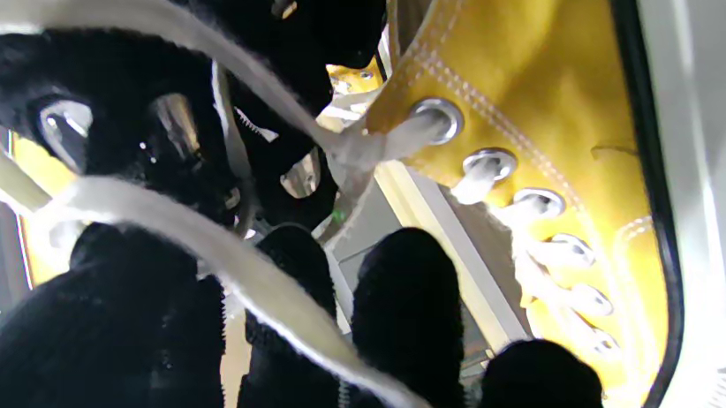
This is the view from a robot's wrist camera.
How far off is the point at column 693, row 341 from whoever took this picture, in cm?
11.7cm.

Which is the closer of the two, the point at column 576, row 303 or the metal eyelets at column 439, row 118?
Looks like the metal eyelets at column 439, row 118.

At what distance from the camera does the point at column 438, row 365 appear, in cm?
Looks like 9.2cm.

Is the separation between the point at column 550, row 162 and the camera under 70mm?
No

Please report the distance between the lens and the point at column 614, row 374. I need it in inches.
The point at column 614, row 374 sits about 5.8in away.

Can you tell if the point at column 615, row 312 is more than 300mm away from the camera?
No

